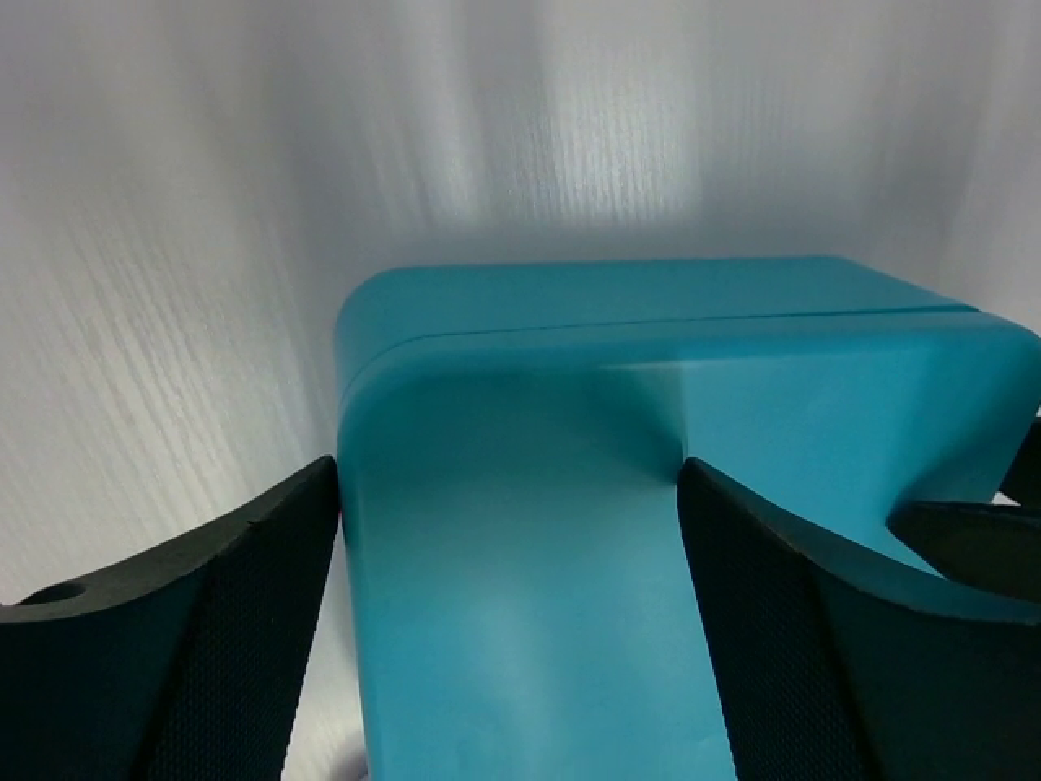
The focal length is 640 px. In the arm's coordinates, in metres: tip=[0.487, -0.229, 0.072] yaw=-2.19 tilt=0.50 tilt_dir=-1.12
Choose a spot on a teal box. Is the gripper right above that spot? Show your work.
Teal box: pixel (526, 405)
Spot straight below the gripper: (507, 472)
Offset right in the picture ≈ 0.000 m
Offset up in the picture ≈ 0.024 m
Picture right, in the arm's axes = (cos(yaw), sin(yaw)) = (cos(-2.19), sin(-2.19)) = (-0.580, -0.814)
Picture up, in the arm's axes = (-sin(yaw), cos(yaw)) = (0.814, -0.580)
Move = offset right * picture right + offset up * picture up = 0.000 * (-0.580, -0.814) + 0.024 * (0.814, -0.580) = (0.020, -0.014) m
Goal = tip + move = (0.487, -0.229) + (0.020, -0.014) = (0.507, -0.243) m
Distance to move = sqrt(0.020^2 + (-0.014)^2) = 0.024 m
Lined up (within 0.02 m)? 0.024 >= 0.02, so no
